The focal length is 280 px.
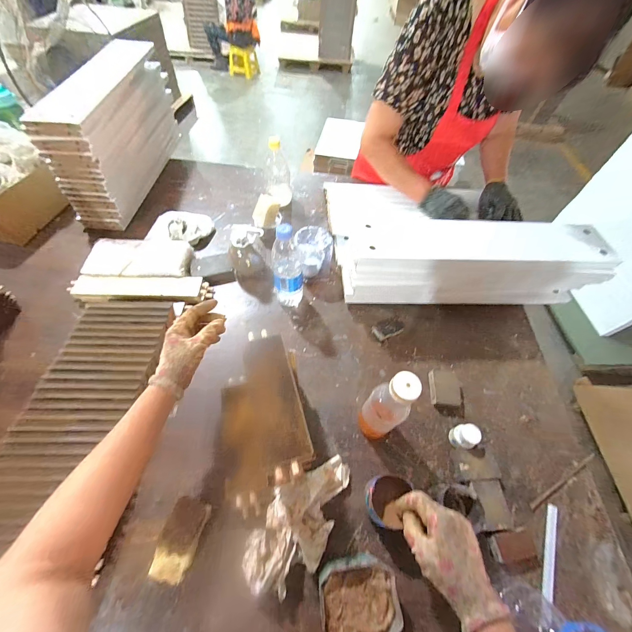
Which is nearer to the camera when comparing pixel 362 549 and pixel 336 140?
pixel 362 549

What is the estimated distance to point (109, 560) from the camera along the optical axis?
1.335 ft

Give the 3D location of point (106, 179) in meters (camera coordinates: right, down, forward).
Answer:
(-0.515, -0.336, 0.680)

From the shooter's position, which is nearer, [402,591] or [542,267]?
[402,591]

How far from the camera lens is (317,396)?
0.559 meters

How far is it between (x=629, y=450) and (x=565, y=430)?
3.111 feet

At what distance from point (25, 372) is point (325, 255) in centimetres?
68.4

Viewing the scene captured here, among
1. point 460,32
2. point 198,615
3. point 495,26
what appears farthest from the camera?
point 460,32

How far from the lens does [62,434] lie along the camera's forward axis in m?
0.467

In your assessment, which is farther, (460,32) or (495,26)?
(460,32)

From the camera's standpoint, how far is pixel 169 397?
379 mm

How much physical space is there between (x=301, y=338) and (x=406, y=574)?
1.427ft

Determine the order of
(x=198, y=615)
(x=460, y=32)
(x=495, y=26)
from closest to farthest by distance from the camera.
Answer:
(x=198, y=615), (x=495, y=26), (x=460, y=32)

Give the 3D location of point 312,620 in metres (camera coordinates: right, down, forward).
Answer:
(-0.004, 0.424, 0.385)

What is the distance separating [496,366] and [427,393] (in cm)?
17.2

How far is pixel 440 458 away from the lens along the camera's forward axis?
1.669 ft

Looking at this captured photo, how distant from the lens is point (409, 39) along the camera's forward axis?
23.55 inches

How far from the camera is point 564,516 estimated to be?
0.464 metres

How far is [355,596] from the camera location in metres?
0.367

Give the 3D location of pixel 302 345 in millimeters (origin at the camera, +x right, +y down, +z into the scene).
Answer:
(-30, 67, 619)

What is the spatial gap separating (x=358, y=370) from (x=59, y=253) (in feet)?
2.801

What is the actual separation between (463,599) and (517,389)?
42.9 centimetres

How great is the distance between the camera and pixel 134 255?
672 millimetres
